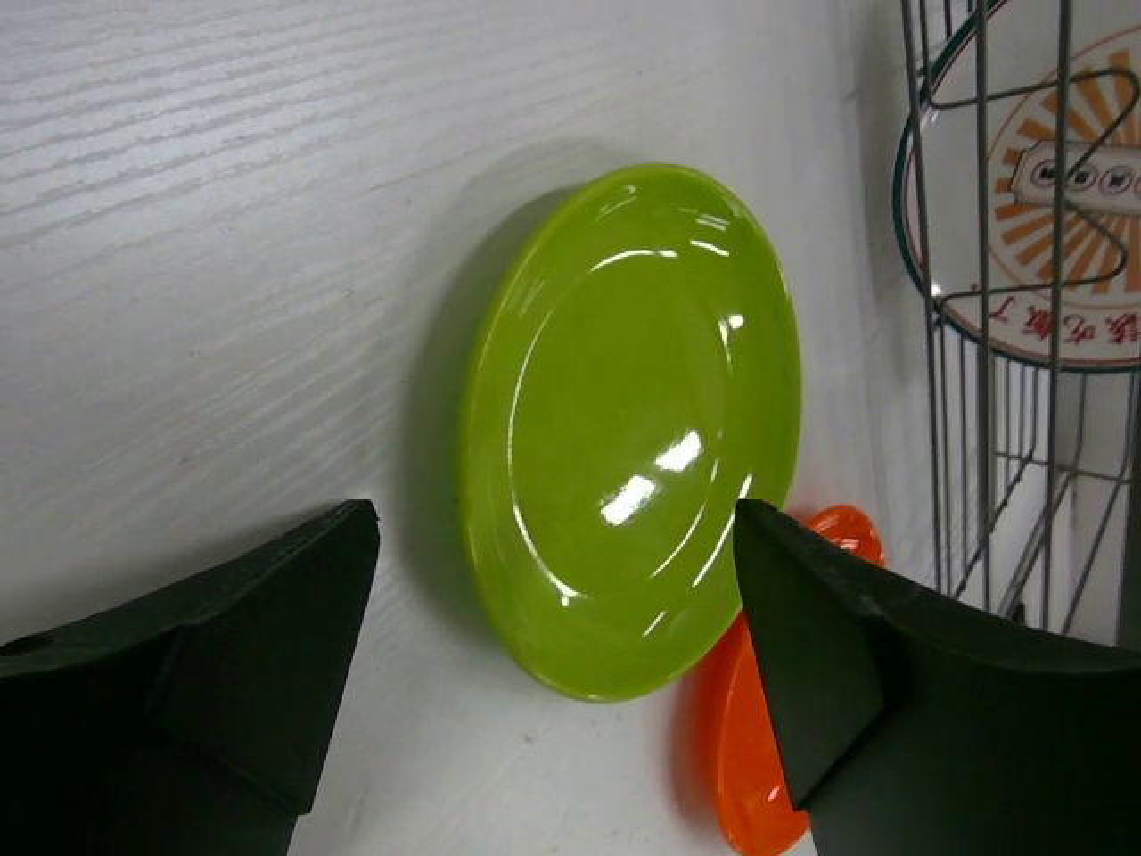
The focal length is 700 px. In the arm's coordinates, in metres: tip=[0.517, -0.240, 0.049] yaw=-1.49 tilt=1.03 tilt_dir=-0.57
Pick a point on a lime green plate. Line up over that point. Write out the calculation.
Lime green plate: at (632, 405)
Where the gripper would land: (493, 500)
Error right in the picture ≈ 0.055 m
Error up in the picture ≈ 0.019 m
Picture right, in the arm's axes = (cos(yaw), sin(yaw)) = (cos(-1.49), sin(-1.49)) = (0.081, -0.997)
Picture up, in the arm's axes = (-sin(yaw), cos(yaw)) = (0.997, 0.081)
Move = error right * picture right + error up * picture up = 0.055 * (0.081, -0.997) + 0.019 * (0.997, 0.081) = (0.023, -0.053) m
Target = tip + move = (0.517, -0.240) + (0.023, -0.053) = (0.540, -0.293) m
Length of the move = sqrt(0.023^2 + (-0.053)^2) = 0.058 m
Lined up already (within 0.02 m)? 0.058 >= 0.02, so no
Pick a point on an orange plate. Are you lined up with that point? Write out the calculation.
Orange plate: at (758, 821)
Where the gripper would land: (493, 500)
Error right in the picture ≈ 0.140 m
Error up in the picture ≈ -0.160 m
Picture right, in the arm's axes = (cos(yaw), sin(yaw)) = (cos(-1.49), sin(-1.49)) = (0.081, -0.997)
Picture up, in the arm's axes = (-sin(yaw), cos(yaw)) = (0.997, 0.081)
Move = error right * picture right + error up * picture up = 0.140 * (0.081, -0.997) + (-0.160) * (0.997, 0.081) = (-0.148, -0.153) m
Target = tip + move = (0.517, -0.240) + (-0.148, -0.153) = (0.369, -0.393) m
Length of the move = sqrt((-0.148)^2 + (-0.153)^2) = 0.213 m
Lined up (within 0.02 m)? 0.213 >= 0.02, so no
